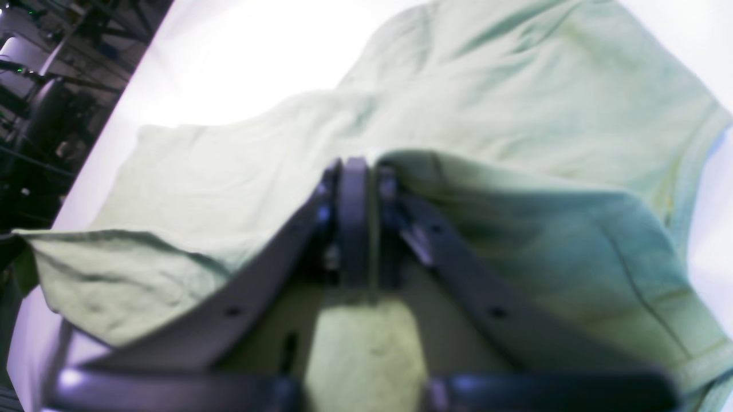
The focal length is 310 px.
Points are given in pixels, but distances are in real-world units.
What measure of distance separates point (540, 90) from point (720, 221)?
10.4 cm

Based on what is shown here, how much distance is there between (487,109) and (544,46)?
0.05 m

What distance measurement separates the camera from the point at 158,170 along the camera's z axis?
39.7 centimetres

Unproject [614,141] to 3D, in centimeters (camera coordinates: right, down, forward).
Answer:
(12.3, -3.2, 15.4)

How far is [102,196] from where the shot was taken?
18.06 inches

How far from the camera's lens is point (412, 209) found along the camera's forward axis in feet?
0.30

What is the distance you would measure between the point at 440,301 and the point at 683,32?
0.686 feet

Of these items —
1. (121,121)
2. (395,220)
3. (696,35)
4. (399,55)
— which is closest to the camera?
(395,220)

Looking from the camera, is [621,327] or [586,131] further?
[586,131]

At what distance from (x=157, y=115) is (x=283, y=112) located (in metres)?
0.29

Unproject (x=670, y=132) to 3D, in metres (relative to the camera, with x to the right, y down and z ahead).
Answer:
(0.142, -0.035, 0.145)

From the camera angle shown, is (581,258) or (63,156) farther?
(63,156)

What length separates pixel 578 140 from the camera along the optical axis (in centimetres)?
16.3

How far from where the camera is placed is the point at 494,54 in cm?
21.1

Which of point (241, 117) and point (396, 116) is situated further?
point (241, 117)

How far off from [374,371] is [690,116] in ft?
0.66

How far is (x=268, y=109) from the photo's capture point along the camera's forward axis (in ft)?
1.06

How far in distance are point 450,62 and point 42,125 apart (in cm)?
91.5

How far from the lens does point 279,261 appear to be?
7.3 centimetres

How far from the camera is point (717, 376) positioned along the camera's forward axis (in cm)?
10.4

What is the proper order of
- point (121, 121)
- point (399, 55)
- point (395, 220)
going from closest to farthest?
point (395, 220) → point (399, 55) → point (121, 121)

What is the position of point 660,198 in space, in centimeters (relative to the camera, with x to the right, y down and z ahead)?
(12.9, -0.3, 13.7)

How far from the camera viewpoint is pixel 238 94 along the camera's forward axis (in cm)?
37.3
